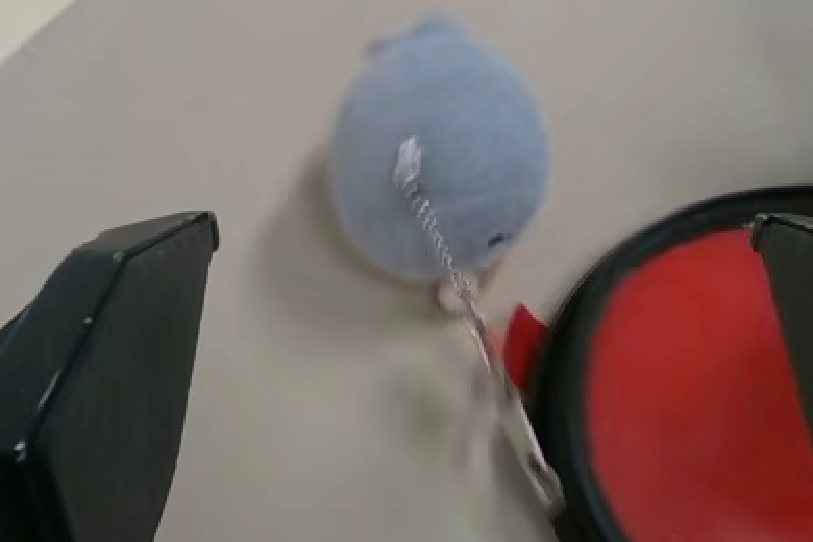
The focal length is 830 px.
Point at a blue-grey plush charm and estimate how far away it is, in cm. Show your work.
Position in the image: (432, 88)
Opposite edges: (361, 248), (507, 66)
Apparent span = sqrt((507 - 361)**2 + (248 - 66)**2) = 233 px
Actual span ~ 7.6 cm
Depth = focal length * actual span / apparent span = 830 * 7.6 / 233 = 27.1 cm
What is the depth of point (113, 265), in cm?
7.5
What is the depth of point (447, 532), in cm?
21.6
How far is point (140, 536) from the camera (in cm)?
7.5
